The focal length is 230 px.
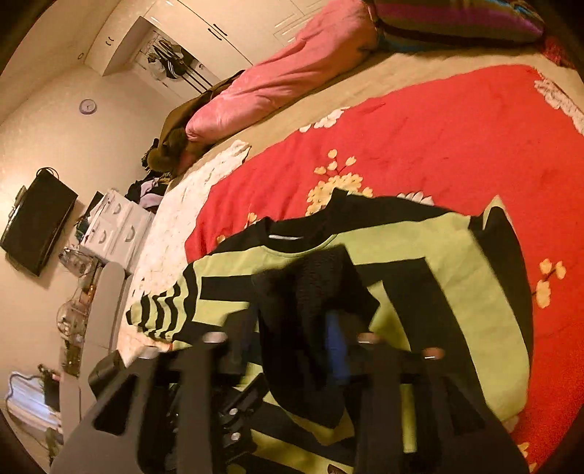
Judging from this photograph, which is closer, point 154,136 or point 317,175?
point 317,175

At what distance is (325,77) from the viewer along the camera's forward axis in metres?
0.530

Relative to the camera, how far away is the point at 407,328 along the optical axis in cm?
16.4

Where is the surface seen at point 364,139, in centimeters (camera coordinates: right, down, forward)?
(11.6, -15.8, 31.4)

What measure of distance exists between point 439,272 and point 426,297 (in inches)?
0.99

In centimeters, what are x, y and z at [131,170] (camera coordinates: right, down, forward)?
(-166.5, -72.4, 183.4)

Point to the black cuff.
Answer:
[310,291]

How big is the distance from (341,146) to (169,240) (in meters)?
0.585

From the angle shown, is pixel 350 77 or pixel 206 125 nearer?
pixel 350 77

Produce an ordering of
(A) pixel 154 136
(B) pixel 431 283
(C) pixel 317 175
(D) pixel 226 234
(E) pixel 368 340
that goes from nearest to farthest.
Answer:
(E) pixel 368 340 → (B) pixel 431 283 → (C) pixel 317 175 → (D) pixel 226 234 → (A) pixel 154 136

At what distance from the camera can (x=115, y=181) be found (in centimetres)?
164.3

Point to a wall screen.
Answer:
(37, 222)

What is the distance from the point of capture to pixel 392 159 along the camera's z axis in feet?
0.870

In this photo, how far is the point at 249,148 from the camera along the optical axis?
2.027 ft

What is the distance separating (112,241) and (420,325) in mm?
1796

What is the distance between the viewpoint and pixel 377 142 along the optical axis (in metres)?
0.294

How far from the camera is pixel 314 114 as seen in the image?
48.9cm

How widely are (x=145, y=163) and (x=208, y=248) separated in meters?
2.207

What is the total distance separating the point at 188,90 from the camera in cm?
246.3
